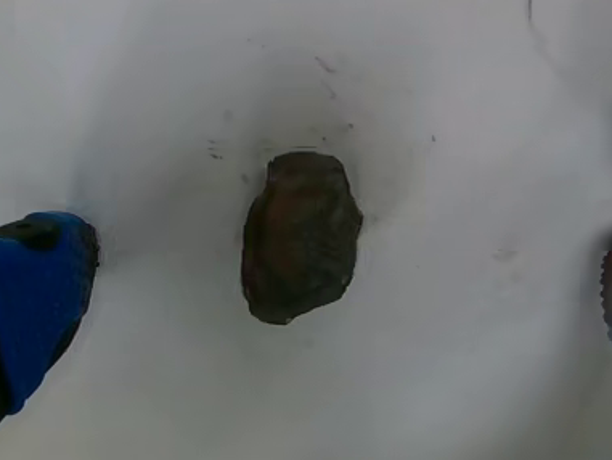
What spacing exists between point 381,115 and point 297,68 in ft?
0.05

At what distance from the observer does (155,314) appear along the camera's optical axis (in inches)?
4.81

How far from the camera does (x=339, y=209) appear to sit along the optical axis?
0.10 meters

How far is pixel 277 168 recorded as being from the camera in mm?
103

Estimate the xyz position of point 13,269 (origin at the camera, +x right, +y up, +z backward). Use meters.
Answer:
(-0.042, -0.006, -0.088)

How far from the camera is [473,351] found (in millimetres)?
128

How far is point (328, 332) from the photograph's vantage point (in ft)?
0.41

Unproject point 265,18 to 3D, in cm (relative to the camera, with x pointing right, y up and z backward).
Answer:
(-0.6, 3.3, -9.9)

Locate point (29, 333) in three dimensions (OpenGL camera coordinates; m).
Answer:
(-0.042, -0.016, -0.093)

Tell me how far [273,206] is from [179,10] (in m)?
0.03

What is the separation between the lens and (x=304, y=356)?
127mm

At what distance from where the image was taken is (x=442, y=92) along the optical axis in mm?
105

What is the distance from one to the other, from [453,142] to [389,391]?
54 millimetres

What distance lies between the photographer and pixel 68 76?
0.335 ft

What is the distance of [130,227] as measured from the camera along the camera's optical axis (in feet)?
0.37

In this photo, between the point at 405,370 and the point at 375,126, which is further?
the point at 405,370

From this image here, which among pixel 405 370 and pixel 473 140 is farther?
pixel 405 370

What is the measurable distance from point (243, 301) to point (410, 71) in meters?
0.05

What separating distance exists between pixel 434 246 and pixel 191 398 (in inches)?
2.32

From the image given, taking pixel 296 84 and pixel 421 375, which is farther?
pixel 421 375
